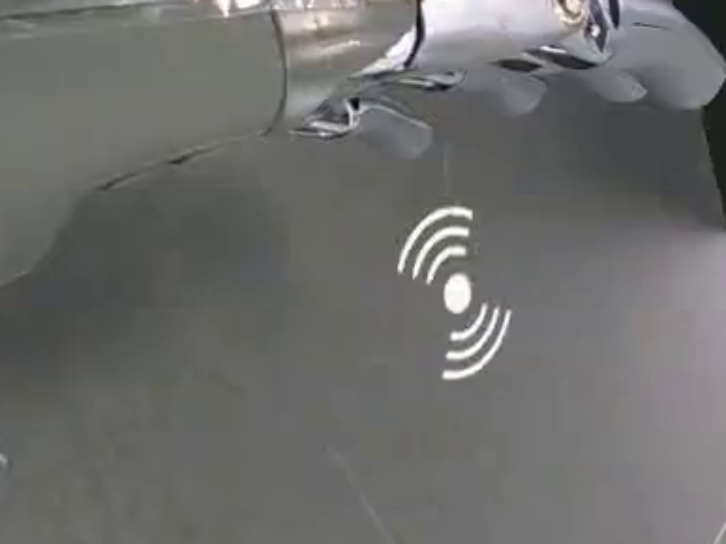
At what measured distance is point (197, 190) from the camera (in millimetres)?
192

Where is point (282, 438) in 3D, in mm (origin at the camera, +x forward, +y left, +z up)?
(212, 19, -42)

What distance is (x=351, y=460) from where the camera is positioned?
8.96 inches

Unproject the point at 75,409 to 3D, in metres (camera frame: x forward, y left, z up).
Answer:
(0.176, 0.057, -0.028)

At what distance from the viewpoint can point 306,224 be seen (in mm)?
213

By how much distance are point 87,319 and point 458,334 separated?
0.12m

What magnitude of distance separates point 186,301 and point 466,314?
0.318 feet

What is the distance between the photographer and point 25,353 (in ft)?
0.55

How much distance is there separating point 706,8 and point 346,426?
0.23 m

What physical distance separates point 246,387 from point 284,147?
59 millimetres

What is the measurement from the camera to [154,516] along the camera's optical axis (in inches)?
7.44

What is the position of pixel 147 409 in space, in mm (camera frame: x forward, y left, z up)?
(187, 46, -30)

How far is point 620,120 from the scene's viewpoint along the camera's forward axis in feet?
1.02

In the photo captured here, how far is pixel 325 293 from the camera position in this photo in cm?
21.8

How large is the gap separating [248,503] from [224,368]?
1.36 inches

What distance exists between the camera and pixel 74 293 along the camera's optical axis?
0.17 meters

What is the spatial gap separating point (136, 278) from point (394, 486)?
0.10 m

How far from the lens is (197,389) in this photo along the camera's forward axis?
194mm
